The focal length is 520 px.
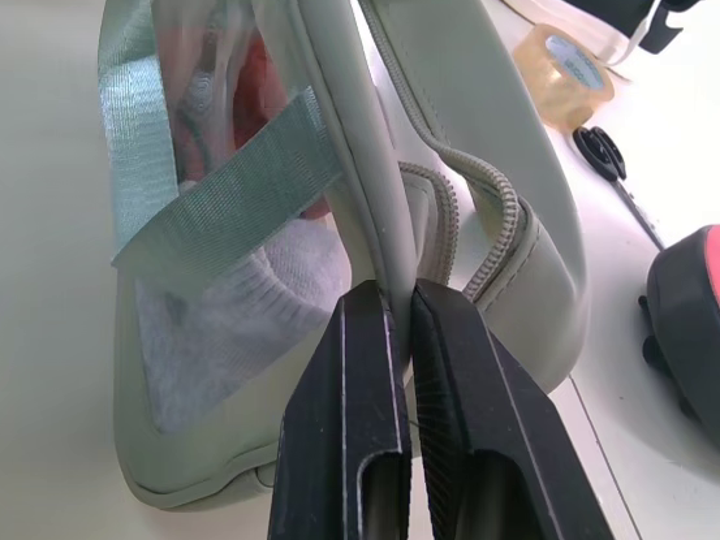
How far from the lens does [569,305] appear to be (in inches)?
4.29

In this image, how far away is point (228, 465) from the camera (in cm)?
12.4

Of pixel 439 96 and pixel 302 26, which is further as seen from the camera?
pixel 439 96

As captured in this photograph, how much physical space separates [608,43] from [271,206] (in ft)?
2.098

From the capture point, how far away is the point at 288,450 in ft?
0.199

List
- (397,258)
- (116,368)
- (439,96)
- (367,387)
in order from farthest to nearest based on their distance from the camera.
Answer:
(116,368)
(439,96)
(397,258)
(367,387)

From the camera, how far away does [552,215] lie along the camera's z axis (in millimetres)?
117

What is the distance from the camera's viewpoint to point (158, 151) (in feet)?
0.585

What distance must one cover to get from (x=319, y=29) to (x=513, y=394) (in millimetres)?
72

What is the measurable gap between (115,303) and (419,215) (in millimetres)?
152

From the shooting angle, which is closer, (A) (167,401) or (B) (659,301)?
(A) (167,401)

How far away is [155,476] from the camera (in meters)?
0.155

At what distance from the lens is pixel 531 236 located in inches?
3.98

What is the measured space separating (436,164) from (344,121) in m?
0.035

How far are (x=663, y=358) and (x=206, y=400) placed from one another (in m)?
0.353

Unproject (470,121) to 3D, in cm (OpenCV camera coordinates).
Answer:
(2.7, -3.7, 12.8)

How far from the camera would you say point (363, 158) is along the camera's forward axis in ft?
0.297

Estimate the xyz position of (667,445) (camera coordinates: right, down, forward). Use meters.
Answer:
(0.206, 0.118, 0.347)

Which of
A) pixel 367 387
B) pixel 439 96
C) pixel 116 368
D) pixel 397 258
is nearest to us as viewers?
pixel 367 387

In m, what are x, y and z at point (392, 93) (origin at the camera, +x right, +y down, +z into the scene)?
(0.008, -0.045, 0.130)

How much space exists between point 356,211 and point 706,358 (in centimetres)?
33.0

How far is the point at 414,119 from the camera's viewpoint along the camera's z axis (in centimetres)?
12.4
